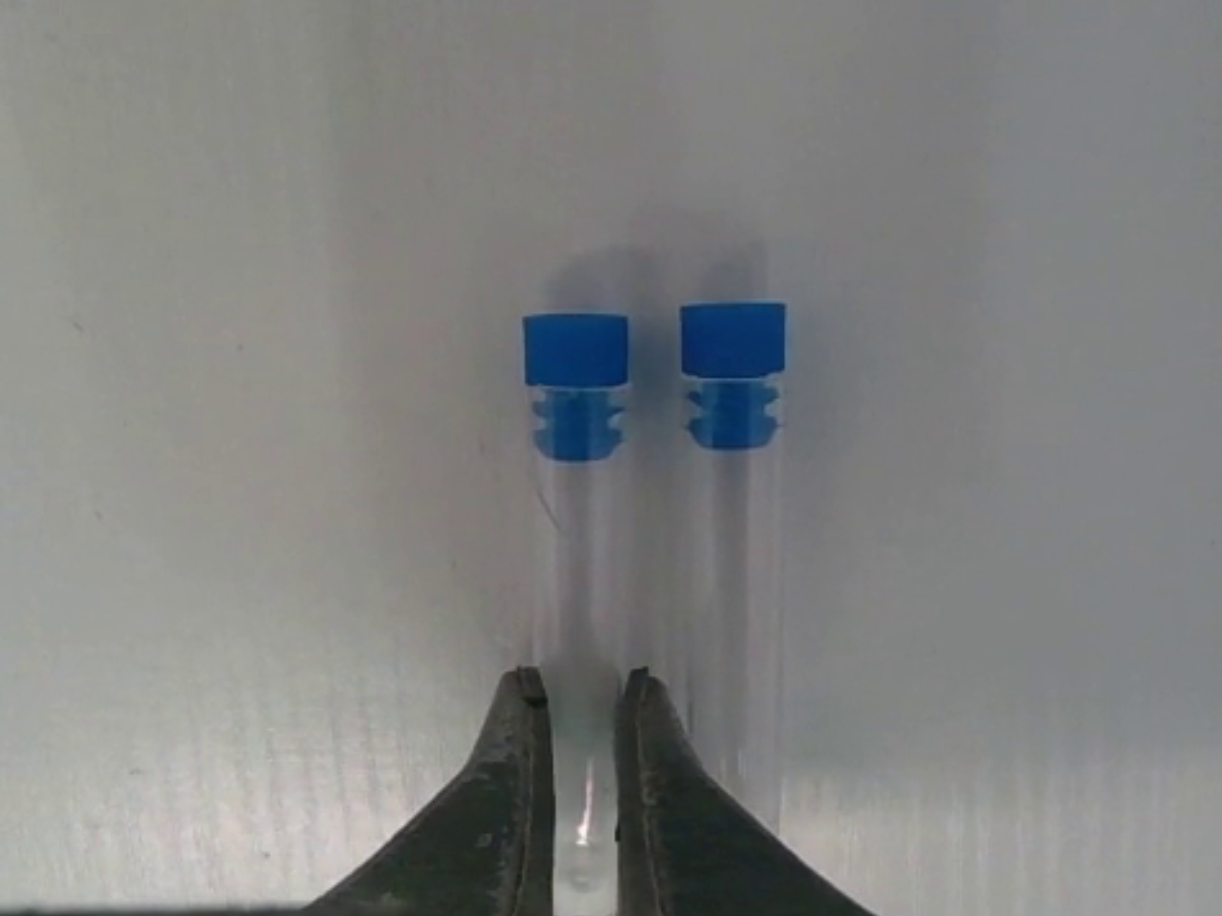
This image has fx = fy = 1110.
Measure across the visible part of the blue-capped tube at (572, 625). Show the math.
True size ~ 1.2 cm
Endpoints: (536, 625), (626, 625)
Size in the image = 626 - 536 = 90 px
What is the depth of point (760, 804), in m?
0.15
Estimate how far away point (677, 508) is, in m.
0.14
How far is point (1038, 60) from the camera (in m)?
0.13
